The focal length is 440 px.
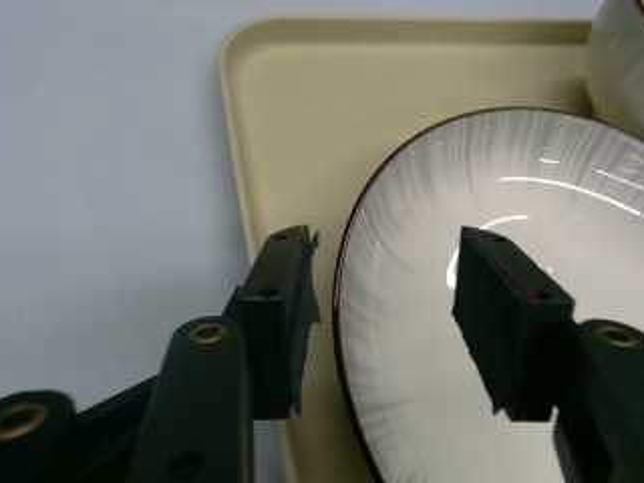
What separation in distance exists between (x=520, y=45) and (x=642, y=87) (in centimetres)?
8.5

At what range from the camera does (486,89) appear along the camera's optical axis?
239 millimetres

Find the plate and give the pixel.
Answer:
(558, 272)

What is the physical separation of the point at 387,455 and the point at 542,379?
0.082 metres

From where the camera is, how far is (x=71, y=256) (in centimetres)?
16.6

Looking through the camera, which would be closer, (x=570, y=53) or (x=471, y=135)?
(x=471, y=135)

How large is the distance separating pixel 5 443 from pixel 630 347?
86 millimetres

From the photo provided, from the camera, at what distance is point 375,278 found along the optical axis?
16.4cm

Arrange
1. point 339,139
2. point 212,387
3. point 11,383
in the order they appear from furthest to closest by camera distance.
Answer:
1. point 339,139
2. point 11,383
3. point 212,387

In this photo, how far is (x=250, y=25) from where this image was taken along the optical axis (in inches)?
8.31

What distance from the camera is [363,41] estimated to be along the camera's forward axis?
23.3 centimetres

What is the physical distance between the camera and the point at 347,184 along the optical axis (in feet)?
0.655

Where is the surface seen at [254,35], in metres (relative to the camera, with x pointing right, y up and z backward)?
(-0.033, 0.101, -0.214)

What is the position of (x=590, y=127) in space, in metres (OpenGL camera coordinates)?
(0.123, 0.052, -0.193)

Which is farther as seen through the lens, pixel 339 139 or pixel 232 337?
pixel 339 139

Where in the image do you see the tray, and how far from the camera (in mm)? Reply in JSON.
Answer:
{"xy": [318, 111], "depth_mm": 212}

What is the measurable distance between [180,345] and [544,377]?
6.1 cm

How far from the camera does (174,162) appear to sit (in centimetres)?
18.9

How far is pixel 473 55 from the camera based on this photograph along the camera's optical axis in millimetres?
248
